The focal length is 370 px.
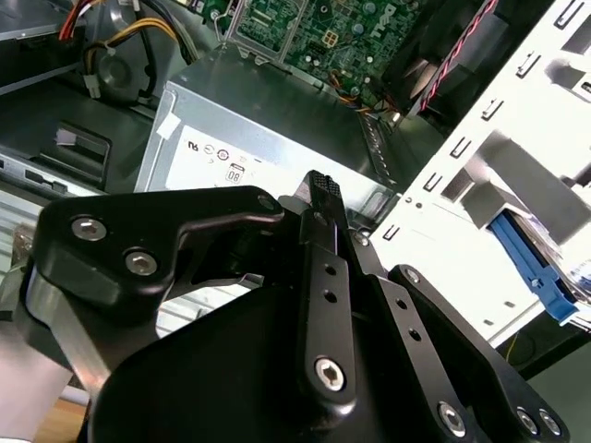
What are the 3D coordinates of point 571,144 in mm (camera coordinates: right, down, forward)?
(266, -72, 347)

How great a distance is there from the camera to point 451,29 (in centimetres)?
19.1

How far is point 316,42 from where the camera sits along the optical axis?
0.296 m

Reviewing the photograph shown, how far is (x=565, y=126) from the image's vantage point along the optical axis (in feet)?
1.111

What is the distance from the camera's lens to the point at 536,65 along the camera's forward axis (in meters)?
0.159

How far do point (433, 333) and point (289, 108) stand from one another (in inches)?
7.08

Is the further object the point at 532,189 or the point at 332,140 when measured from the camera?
the point at 532,189

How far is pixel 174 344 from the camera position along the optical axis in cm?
6.5

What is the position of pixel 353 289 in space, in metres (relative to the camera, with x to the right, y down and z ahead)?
(0.017, 0.021, 0.108)

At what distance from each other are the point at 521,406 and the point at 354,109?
0.909ft

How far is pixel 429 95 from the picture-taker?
7.00 inches

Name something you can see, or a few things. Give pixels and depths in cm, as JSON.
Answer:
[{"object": "disk", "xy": [536, 268], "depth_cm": 29.4}]

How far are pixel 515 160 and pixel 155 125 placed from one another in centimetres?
30.9

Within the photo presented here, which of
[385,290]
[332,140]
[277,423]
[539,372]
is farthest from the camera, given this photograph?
[539,372]

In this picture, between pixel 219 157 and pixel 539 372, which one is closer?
pixel 219 157

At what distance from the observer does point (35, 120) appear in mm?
280

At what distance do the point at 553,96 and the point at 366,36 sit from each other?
18.1cm

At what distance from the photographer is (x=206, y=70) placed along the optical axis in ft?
0.737
